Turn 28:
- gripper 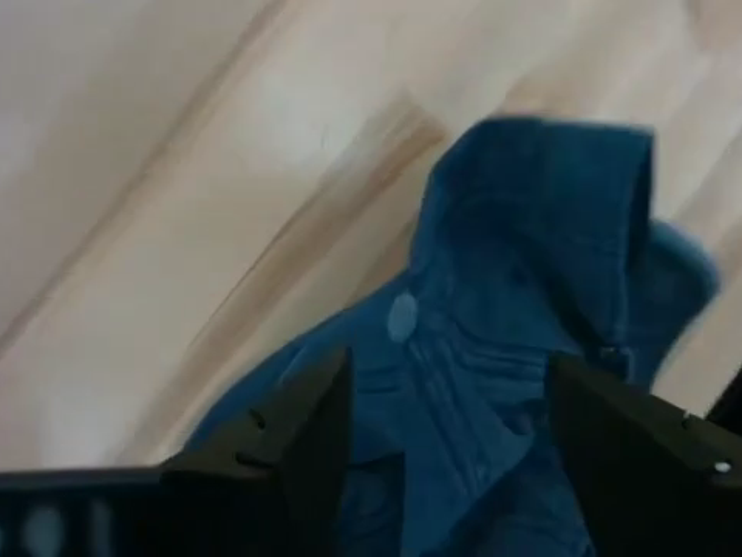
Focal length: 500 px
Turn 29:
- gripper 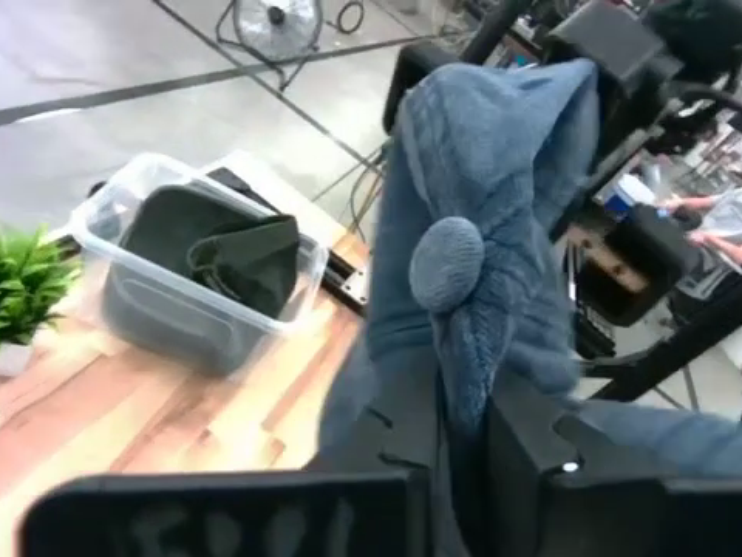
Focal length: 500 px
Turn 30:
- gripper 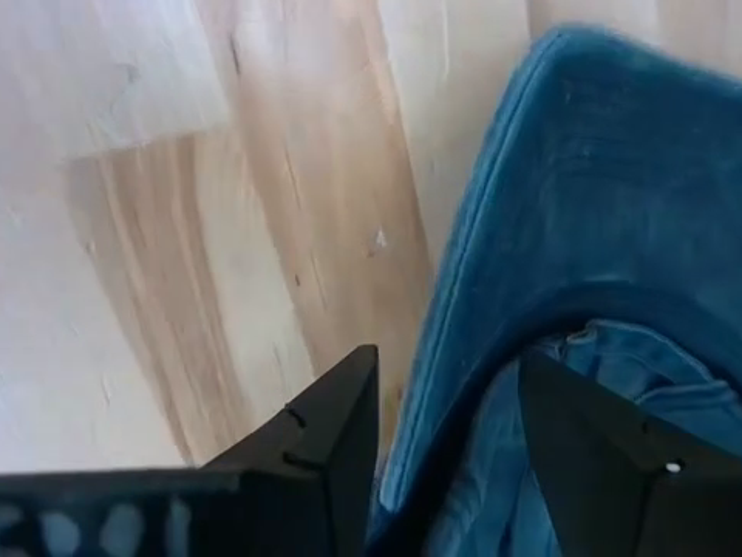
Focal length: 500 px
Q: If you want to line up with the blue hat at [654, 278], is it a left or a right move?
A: Right.
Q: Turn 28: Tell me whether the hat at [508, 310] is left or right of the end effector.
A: Right.
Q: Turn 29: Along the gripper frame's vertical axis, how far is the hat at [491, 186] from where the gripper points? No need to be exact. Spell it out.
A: Up: four centimetres.
